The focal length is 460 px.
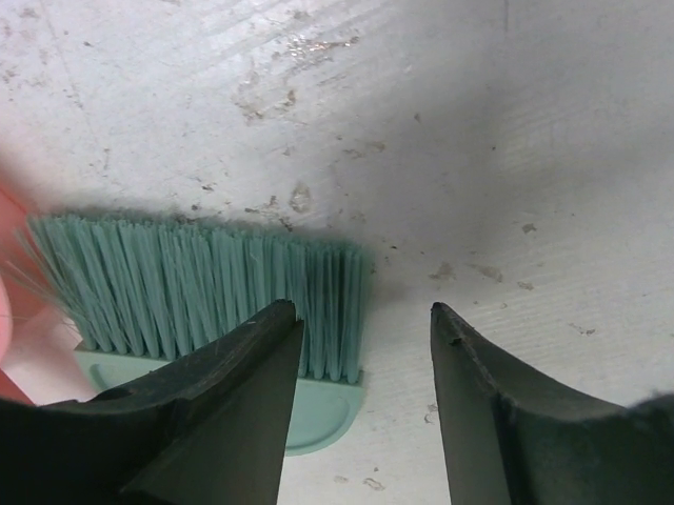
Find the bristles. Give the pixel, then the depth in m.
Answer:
[197, 289], 0.173 m

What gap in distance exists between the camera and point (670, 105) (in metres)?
0.12

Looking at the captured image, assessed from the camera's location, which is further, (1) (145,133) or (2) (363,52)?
(1) (145,133)

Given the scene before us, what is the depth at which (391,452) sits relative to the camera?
0.21 metres

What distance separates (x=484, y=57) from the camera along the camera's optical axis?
0.12 metres

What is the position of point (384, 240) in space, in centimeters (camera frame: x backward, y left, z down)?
(-15.7, -1.7, -0.4)

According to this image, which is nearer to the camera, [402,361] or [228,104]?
[228,104]

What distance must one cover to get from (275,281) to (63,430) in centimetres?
12.1

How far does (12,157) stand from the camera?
0.17 m

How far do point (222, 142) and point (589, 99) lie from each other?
111mm

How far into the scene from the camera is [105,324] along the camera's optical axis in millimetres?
187

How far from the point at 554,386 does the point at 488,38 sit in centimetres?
9.3

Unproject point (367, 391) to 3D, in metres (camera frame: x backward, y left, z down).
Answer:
(-0.194, -0.013, 0.060)

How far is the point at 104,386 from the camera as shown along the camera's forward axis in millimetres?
214

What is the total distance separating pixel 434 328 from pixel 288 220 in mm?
63

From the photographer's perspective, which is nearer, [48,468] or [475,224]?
[48,468]

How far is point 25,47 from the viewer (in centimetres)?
14.7

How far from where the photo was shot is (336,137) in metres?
0.14
